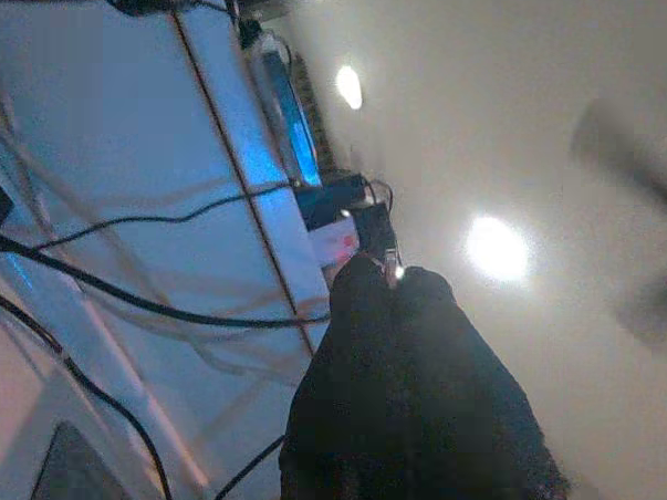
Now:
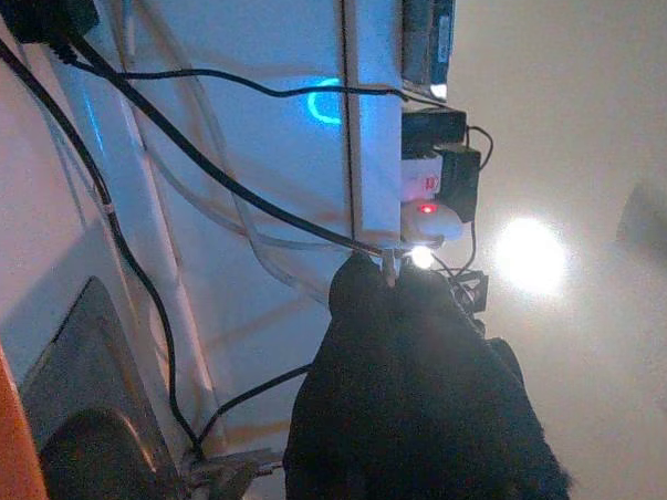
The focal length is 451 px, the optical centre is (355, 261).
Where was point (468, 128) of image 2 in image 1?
[369, 184]
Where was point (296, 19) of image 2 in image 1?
[183, 152]
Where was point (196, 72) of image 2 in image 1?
[109, 220]
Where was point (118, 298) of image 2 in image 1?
[91, 430]
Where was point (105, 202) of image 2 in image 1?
[58, 351]
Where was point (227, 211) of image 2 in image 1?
[172, 322]
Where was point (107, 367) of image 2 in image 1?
[93, 498]
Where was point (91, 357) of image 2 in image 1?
[73, 495]
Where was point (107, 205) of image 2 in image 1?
[60, 353]
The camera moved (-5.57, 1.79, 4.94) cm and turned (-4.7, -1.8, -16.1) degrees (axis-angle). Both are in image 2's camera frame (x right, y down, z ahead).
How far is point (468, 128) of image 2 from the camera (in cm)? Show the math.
In image 1: (369, 184)
Lens distortion: small
With the camera's turn undone = (369, 184) rotated by (4.7, 1.8, 16.1) degrees = (410, 155)
Parallax in x = 410 − 468 = -58 px
Pixels from centre = 410 − 355 = 55 px
Depth = (focal length × move right − pixels from centre × move ahead) ÷ parallax = (451 × (-5.57) − 55 × 4.94) ÷ (-58) = (-2512.07 − 271.7) ÷ (-58) = -2783.77 ÷ (-58) = 48.0 cm
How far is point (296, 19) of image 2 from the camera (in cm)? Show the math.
In image 1: (183, 152)
Lens distortion: small
With the camera's turn undone = (183, 152) rotated by (4.7, 1.8, 16.1) degrees = (237, 71)
Parallax in x = 237 − 296 = -59 px
Pixels from centre = 237 − 355 = -118 px
Depth = (focal length × move right − pixels from centre × move ahead) ÷ parallax = (451 × (-5.57) − (-118) × 4.94) ÷ (-59) = (-2512.07 − (-582.92)) ÷ (-59) = -1929.15 ÷ (-59) = 32.7 cm
